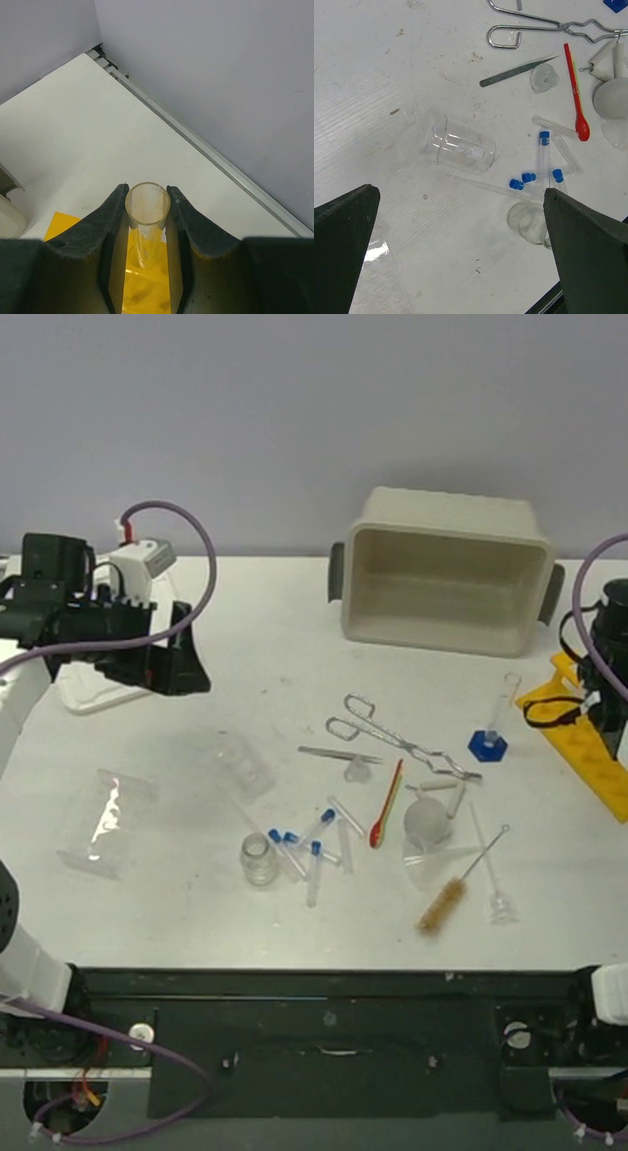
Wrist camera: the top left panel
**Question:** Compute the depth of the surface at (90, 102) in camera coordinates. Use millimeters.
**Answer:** 475 millimeters

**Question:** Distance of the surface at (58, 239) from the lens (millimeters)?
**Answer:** 78 millimeters

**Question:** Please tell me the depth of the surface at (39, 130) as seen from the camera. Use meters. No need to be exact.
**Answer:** 0.45 meters

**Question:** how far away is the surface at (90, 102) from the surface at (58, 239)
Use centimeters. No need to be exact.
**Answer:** 42 centimeters

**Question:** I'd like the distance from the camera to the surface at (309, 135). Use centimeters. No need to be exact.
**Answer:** 33 centimeters

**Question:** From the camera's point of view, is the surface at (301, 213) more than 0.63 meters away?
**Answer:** nope

